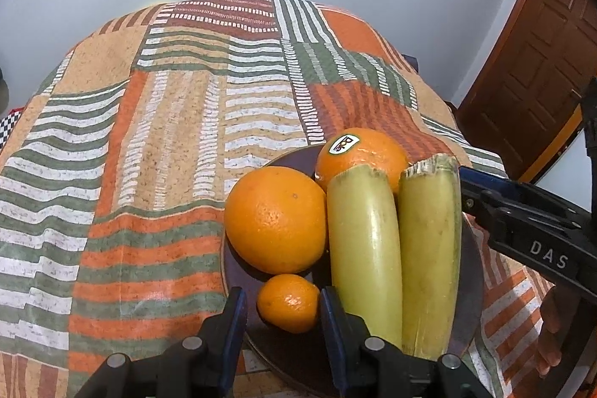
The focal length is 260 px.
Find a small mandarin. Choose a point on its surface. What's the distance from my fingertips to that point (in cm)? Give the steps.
Where the fingertips would meet: at (285, 296), depth ~ 13.1 cm
Small mandarin: at (288, 301), depth ~ 11.3 cm
Ahead = object depth - fingertip depth = 11.3 - 13.1 = -1.8 cm
Right of the fingertips ~ 0.1 cm
Down from the fingertips ~ -0.2 cm
Total distance = sqrt(ahead**2 + right**2 + down**2) = sqrt((-1.8)**2 + 0.1**2 + (-0.2)**2) = 1.8 cm
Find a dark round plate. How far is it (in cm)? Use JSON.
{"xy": [310, 361], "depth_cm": 12.7}
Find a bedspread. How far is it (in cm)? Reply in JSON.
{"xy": [137, 166], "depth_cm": 17.6}
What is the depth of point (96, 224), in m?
0.159
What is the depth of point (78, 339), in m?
0.113
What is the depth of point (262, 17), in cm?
34.0
